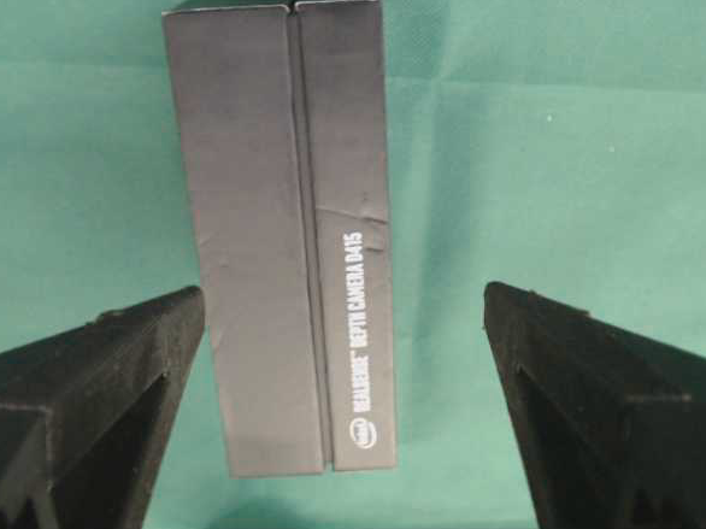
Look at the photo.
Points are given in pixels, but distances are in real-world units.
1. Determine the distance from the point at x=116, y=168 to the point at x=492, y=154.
Somewhere around 0.143 m.
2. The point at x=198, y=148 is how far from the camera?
Roughly 0.206 m from the viewpoint.
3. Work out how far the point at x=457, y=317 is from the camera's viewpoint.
It's roughly 0.327 m from the lens.
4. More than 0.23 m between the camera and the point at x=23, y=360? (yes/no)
No
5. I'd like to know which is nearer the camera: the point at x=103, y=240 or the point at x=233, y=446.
The point at x=233, y=446 is nearer the lens.
